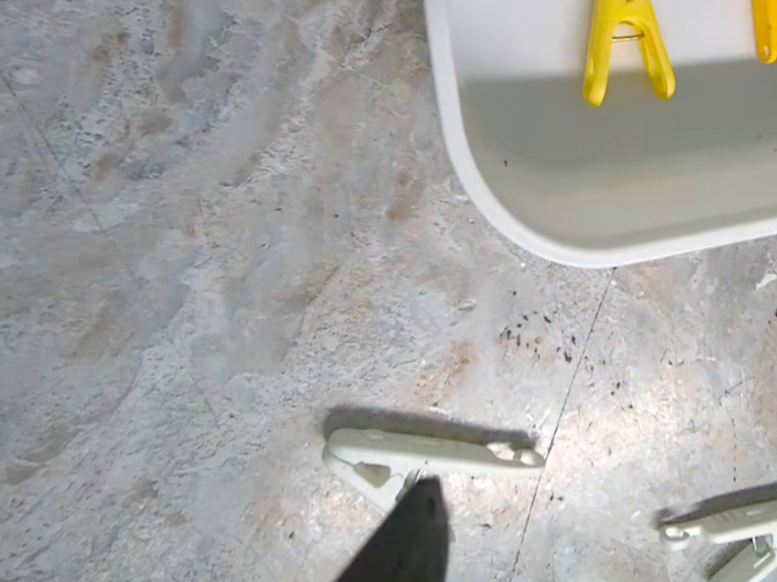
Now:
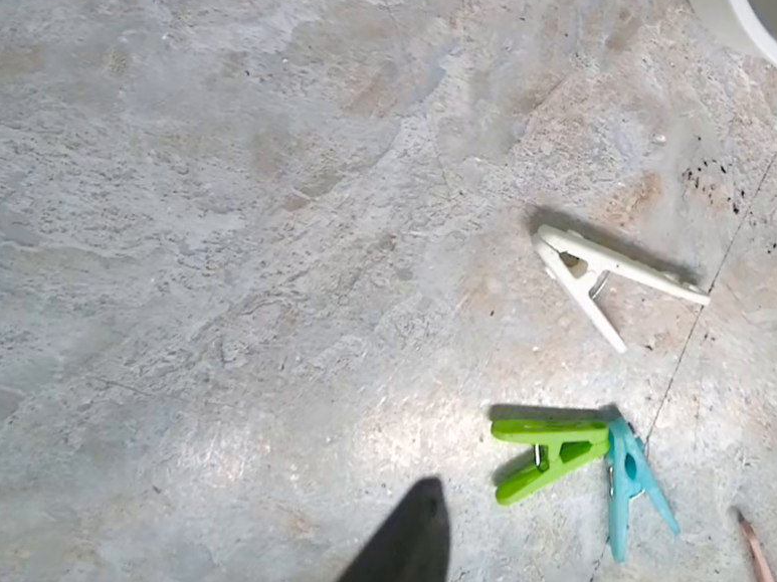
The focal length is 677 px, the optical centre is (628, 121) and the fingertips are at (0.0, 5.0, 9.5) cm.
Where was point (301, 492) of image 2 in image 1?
out of view
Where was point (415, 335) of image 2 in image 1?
[199, 581]
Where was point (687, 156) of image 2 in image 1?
[502, 314]
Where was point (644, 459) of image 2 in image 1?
out of view
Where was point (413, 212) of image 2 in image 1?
[174, 450]
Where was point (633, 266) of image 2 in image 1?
[449, 453]
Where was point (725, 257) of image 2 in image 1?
[562, 411]
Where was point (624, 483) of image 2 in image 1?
out of view
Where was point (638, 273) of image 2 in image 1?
[455, 461]
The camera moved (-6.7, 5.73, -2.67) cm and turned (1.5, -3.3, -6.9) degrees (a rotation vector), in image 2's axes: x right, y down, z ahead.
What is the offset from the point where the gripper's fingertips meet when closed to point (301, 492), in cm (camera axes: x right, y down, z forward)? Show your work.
Match in image 1: out of view, so can't triangulate
Depth ≈ 25.2 cm
Right of the camera ≈ -12.2 cm
Down from the camera ≈ 12.9 cm
From the fingertips = (right, down, depth) - fingertips = (-12.2, 12.9, 25.2) - (0.0, 5.0, 9.5) = (-12.2, 7.9, 15.7) cm
Would closing now pinch that exact spot? no
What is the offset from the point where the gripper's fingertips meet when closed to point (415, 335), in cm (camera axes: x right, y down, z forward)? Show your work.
Match in image 1: (199, 581)
Lens distortion: small
Corrected for the turn = (199, 581) rotated by (-1.5, 3.3, 6.9) degrees = (194, 538)
Parallax in x = 194 - 415 = -221 px
Pixels from centre = 194 - 628 = -434 px
Depth = (focal length × move right - pixels from centre × move ahead) / parallax = (677 × (-6.7) - (-434) × (-2.67)) / (-221) = (-4535.9 - 1158.78) / (-221) = -5694.68 / (-221) = 25.8 cm
Right of the camera ≈ -8.1 cm
Down from the camera ≈ 7.6 cm
From the fingertips = (right, down, depth) - fingertips = (-8.1, 7.6, 25.8) - (0.0, 5.0, 9.5) = (-8.1, 2.6, 16.3) cm
Would closing now pinch that exact spot? no
